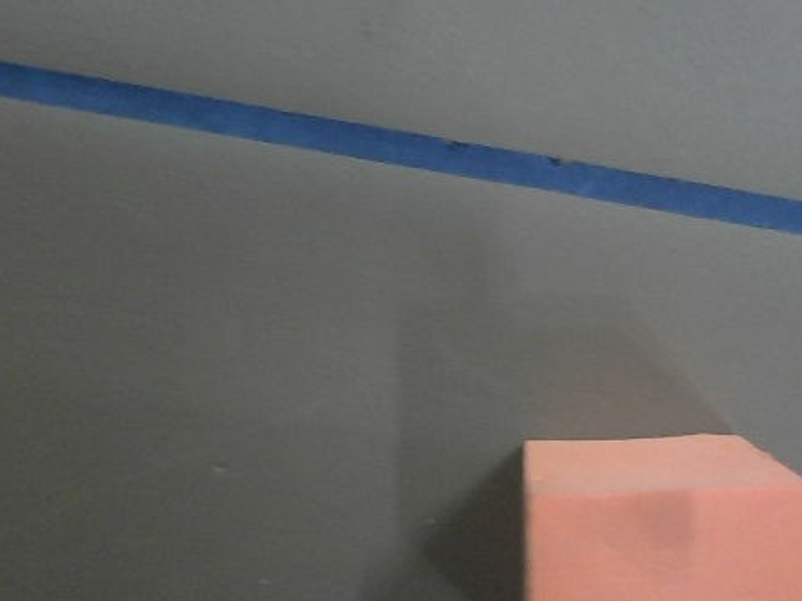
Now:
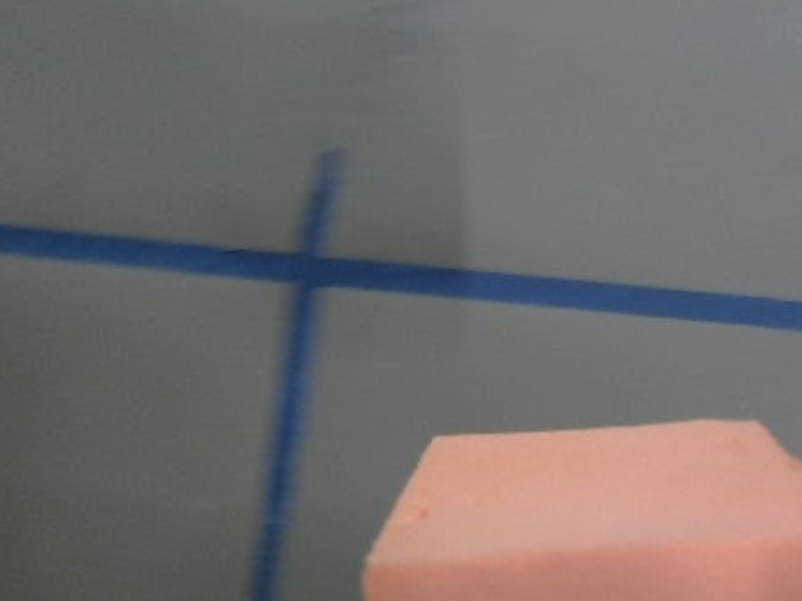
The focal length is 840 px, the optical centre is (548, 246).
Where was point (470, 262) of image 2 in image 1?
out of view
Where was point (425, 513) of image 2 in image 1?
moved
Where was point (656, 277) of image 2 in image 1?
out of view
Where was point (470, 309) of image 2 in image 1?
out of view
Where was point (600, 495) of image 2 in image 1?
moved
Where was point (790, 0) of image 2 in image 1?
out of view
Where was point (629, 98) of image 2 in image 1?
out of view
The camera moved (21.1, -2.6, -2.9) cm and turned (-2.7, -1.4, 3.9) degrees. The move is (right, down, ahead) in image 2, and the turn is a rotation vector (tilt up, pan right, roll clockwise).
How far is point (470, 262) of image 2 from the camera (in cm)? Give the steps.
Same point in image 1: out of view, so can't triangulate
Depth ≈ 27.8 cm
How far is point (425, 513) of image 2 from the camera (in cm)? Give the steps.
Same point in image 1: it moved, so can't triangulate
Depth ≈ 10.9 cm
